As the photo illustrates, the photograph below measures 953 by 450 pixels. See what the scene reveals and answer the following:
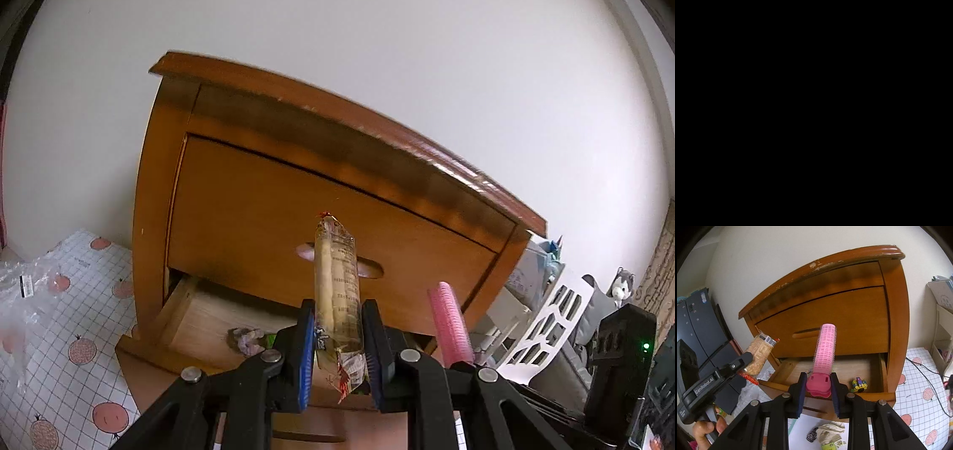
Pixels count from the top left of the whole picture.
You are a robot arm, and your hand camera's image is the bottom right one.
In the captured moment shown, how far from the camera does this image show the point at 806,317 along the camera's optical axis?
241 millimetres

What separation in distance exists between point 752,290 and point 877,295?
35.71 inches

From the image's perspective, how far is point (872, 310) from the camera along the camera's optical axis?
17.5 cm

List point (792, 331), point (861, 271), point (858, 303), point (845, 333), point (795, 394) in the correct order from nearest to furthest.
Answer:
point (795, 394) < point (861, 271) < point (858, 303) < point (845, 333) < point (792, 331)

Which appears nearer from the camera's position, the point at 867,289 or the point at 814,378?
the point at 814,378

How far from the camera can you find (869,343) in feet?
0.72

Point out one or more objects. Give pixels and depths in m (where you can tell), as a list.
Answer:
- white cloth [918, 381]
- yellow toy [859, 384]: 0.244 m
- pink hair roller [825, 350]: 0.136 m
- wooden cabinet [896, 312]: 0.152 m

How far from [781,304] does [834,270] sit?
0.500 feet

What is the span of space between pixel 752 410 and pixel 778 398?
0.90 inches

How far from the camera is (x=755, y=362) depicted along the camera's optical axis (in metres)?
0.16

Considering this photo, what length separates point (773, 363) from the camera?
1.356ft

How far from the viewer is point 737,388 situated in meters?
1.08

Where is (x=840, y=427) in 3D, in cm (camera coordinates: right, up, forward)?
(8.9, -29.6, 29.9)

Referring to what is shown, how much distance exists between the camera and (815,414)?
267 millimetres

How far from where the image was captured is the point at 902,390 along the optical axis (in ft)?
1.08

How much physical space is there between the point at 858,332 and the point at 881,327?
0.169 feet

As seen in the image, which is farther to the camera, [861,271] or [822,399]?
[822,399]

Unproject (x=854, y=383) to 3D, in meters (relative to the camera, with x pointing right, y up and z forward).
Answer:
(0.100, -0.098, 0.259)
